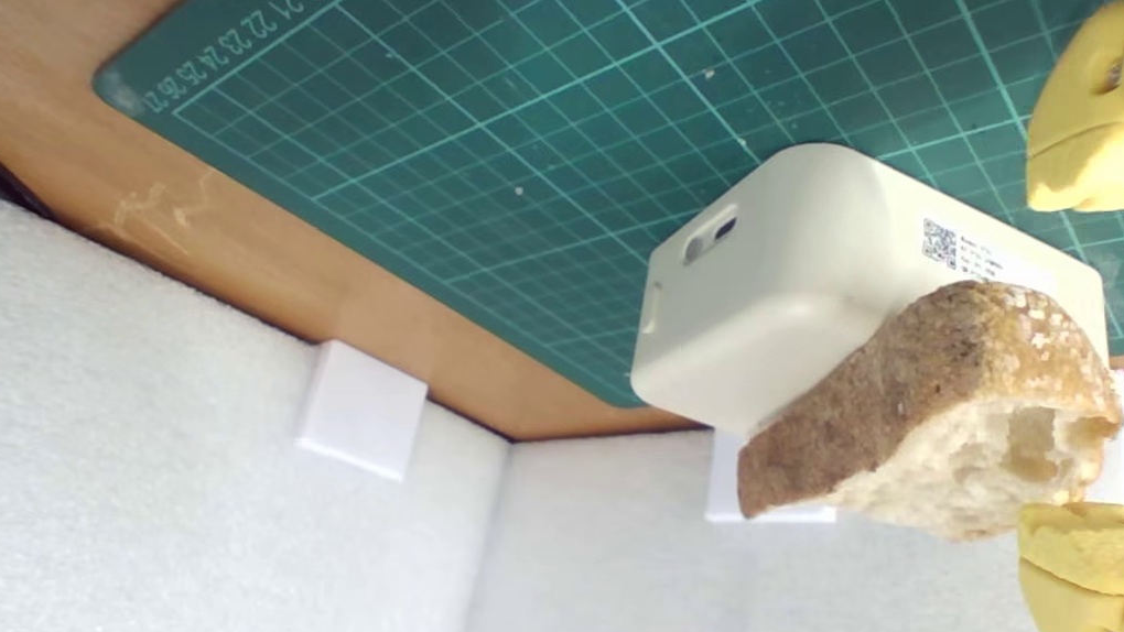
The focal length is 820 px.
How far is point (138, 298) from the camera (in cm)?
42.7
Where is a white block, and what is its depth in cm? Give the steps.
Location: (363, 407)
Opposite edges: (307, 393), (418, 426)
Span in pixels = sqrt((418 - 307)^2 + (426 - 393)^2) = 116 px
Real span ≈ 7.7 cm
Distance from the camera = focal length * real span / span in pixels = 820 * 7.7 / 116 = 54.4 cm
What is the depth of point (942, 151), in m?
0.251
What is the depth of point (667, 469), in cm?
52.4
